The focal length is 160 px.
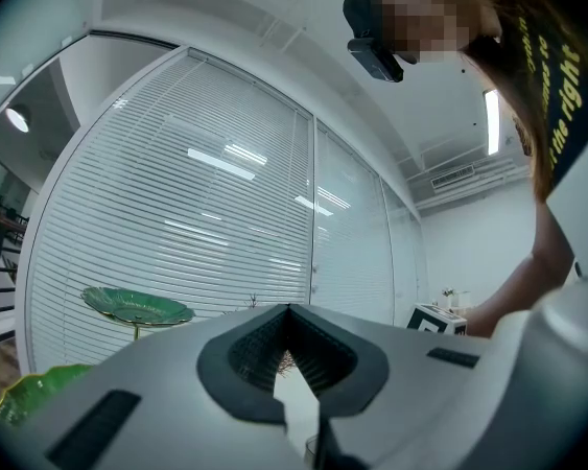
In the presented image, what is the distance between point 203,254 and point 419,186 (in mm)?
4427

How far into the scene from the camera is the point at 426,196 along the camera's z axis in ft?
9.960

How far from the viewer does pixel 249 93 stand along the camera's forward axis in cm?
79.0

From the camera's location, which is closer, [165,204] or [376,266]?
[165,204]

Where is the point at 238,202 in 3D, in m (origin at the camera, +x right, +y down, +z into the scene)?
(-0.234, -0.139, 0.633)

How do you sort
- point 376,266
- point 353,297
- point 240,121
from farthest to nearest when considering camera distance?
point 376,266 → point 353,297 → point 240,121

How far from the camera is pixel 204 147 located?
56.8 cm

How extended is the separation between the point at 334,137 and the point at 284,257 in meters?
1.251

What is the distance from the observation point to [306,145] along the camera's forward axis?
3.337ft

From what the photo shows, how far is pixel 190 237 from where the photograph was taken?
0.491 meters

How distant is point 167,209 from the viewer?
0.446m

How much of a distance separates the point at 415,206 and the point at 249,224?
383.7 cm

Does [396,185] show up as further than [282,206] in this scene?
Yes

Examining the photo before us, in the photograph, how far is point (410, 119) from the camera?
1806mm

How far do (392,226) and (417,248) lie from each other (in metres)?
1.273

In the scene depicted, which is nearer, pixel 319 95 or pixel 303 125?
pixel 303 125

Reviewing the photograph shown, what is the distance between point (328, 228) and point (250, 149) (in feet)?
2.022

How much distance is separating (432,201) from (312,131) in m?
3.404

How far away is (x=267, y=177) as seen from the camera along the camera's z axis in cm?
75.3

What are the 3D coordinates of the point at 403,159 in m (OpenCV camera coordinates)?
(2.227, -1.513, 2.636)

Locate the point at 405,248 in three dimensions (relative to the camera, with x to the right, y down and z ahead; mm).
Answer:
(1490, 181, 1861)

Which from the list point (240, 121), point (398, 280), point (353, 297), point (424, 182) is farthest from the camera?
point (424, 182)

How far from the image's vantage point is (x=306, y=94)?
1.220 metres
